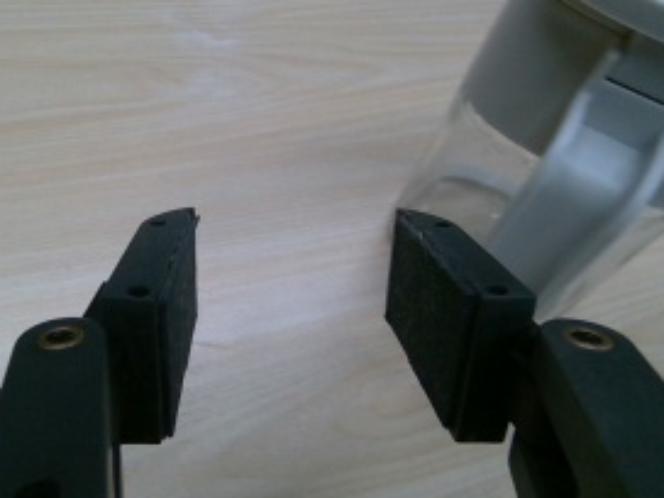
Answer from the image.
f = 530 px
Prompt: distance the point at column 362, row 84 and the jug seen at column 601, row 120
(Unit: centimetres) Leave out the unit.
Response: 17

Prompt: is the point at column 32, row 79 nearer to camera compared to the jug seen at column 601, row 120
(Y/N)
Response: N

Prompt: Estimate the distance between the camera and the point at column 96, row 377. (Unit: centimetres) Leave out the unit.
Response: 6

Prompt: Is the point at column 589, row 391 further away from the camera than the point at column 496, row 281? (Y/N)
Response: N

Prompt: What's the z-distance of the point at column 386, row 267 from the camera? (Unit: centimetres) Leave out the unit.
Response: 21

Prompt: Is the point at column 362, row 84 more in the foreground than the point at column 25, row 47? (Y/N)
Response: N

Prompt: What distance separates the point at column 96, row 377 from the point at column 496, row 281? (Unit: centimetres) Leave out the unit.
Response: 6

